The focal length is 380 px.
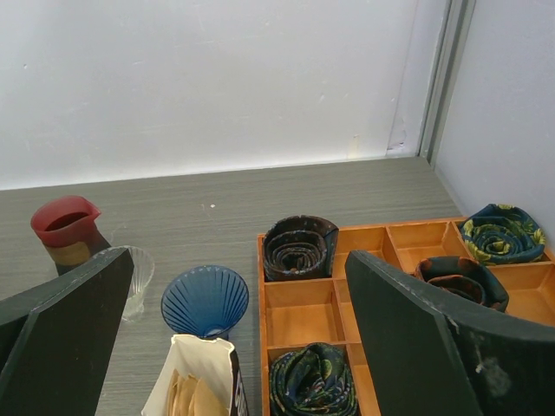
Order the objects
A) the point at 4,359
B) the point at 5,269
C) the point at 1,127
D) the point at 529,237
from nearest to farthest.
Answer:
the point at 4,359
the point at 529,237
the point at 5,269
the point at 1,127

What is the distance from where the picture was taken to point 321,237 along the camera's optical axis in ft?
1.592

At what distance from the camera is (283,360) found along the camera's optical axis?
372mm

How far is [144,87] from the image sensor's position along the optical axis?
647mm

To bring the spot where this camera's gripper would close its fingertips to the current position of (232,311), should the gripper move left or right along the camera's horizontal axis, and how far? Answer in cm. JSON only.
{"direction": "left", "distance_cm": 3.5}

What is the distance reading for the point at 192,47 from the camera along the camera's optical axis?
0.614 m

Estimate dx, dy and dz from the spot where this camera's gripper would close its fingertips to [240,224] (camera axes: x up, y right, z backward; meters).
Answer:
(-0.006, -0.044, -0.460)

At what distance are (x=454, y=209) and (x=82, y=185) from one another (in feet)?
2.242

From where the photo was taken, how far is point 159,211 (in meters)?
0.648

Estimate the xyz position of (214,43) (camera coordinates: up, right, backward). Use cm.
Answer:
(27.1, -10.5, -61.4)

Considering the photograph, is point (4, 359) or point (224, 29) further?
point (224, 29)

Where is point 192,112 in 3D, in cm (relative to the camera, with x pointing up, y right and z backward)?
(17.6, -15.8, -68.1)

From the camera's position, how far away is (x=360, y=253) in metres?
0.141

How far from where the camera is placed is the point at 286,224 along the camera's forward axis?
19.47 inches

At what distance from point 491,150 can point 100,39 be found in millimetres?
630

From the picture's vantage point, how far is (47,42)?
23.27 inches

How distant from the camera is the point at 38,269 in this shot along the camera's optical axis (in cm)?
55.0

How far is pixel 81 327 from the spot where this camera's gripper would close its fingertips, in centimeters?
6.3

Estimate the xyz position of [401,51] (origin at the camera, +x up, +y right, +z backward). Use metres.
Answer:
(0.259, 0.204, -0.642)

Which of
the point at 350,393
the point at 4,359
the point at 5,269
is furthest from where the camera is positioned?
the point at 5,269

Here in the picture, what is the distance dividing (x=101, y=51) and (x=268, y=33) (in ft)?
0.919

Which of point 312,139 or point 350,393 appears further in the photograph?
point 312,139

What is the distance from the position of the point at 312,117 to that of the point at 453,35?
0.251m

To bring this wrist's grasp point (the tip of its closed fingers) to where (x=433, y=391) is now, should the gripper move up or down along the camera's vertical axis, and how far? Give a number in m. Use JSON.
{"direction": "down", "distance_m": 0.021}

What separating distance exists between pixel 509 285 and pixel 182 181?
0.541 m

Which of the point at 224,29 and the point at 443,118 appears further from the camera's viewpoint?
the point at 443,118

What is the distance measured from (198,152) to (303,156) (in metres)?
0.207
